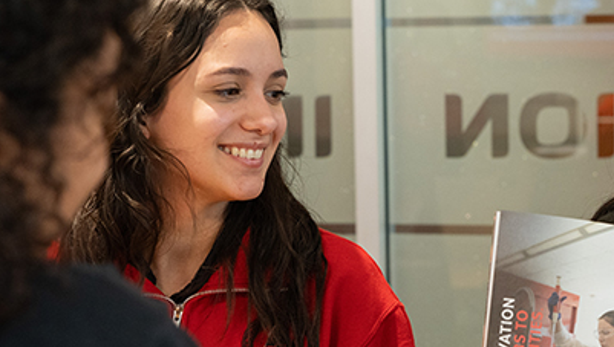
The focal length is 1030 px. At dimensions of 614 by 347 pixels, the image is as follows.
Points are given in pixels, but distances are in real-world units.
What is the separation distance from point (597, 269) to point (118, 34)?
770mm

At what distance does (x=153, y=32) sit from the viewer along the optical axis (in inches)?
71.2

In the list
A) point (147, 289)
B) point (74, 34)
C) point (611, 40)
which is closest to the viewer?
point (74, 34)

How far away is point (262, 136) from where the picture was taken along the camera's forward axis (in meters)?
1.78

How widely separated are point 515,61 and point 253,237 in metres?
1.14

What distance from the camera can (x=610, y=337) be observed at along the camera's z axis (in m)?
1.28

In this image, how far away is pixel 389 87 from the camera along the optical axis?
2772mm

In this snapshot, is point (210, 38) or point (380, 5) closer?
point (210, 38)

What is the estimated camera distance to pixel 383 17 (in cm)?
275

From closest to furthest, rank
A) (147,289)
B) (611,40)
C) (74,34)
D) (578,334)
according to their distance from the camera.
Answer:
(74,34) → (578,334) → (147,289) → (611,40)

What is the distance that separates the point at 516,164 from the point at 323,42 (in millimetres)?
618

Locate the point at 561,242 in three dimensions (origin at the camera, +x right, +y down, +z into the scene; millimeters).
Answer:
(331, 90, 1312)

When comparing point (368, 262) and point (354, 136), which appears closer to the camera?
point (368, 262)

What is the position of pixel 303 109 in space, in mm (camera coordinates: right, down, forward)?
(-6, -175, 2808)

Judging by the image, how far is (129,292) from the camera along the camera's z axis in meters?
0.74

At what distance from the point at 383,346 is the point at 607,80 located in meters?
1.20

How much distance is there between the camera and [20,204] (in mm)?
706

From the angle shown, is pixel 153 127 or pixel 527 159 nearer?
pixel 153 127

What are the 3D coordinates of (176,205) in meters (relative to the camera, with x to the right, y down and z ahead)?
(-0.22, 0.06, 1.84)

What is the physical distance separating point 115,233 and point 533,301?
0.81m

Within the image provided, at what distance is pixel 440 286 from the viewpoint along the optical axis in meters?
2.77

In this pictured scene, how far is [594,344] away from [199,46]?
0.87 m

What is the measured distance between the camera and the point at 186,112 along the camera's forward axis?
179 cm
